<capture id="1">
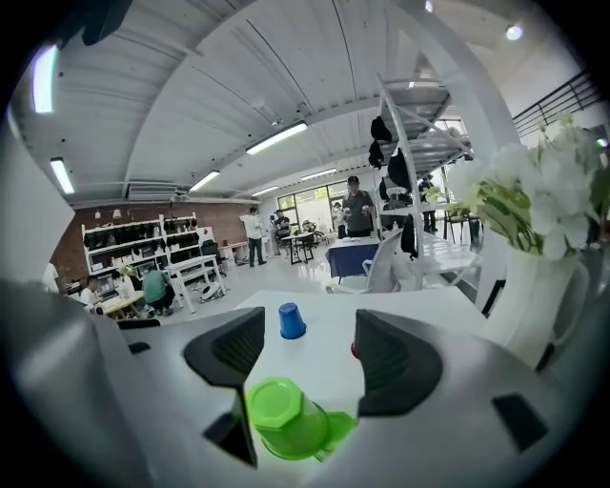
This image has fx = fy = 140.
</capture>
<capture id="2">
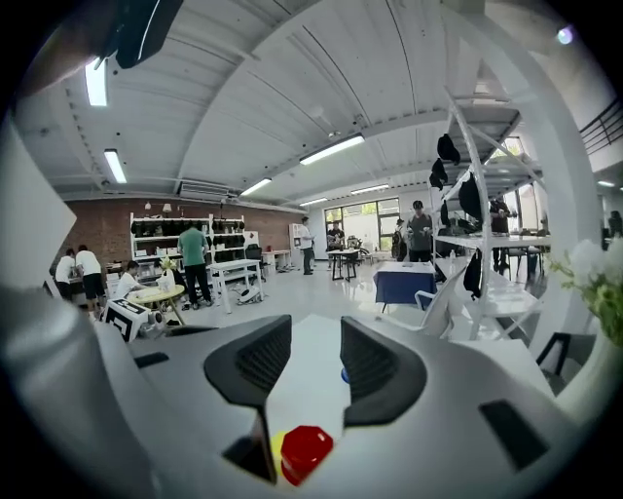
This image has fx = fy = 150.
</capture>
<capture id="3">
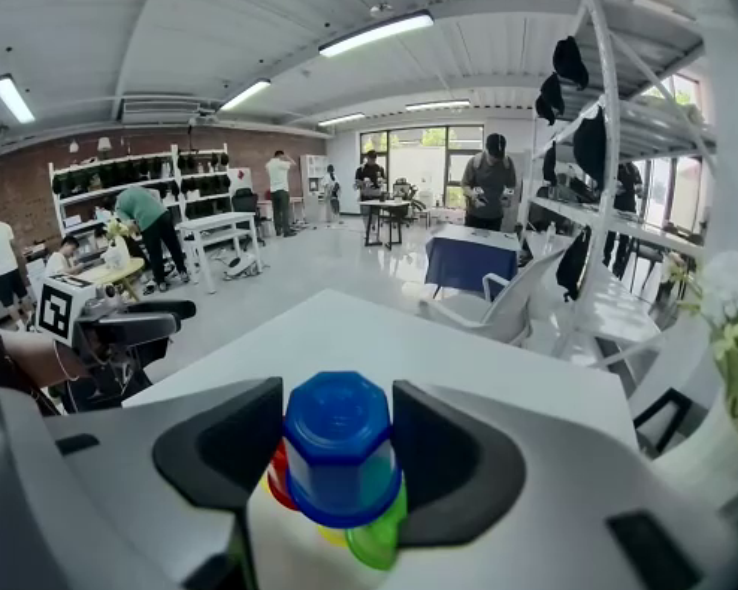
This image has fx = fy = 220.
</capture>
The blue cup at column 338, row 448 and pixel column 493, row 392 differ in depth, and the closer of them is the blue cup at column 338, row 448.
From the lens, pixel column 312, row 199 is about 17.4 ft away.
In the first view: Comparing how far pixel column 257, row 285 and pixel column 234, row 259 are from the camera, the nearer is pixel column 257, row 285.
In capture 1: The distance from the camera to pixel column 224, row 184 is 14.2 ft.
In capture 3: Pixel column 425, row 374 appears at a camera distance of 1.3 ft.
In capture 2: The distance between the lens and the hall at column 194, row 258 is 7.2 ft.
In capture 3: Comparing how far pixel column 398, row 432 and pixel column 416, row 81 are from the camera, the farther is pixel column 416, row 81.
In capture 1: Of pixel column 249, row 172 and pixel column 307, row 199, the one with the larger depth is pixel column 307, row 199.
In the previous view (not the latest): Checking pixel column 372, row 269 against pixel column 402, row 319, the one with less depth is pixel column 402, row 319.
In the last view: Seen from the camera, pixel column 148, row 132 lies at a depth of 7.1 ft.
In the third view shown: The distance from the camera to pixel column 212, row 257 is 10.5 ft.
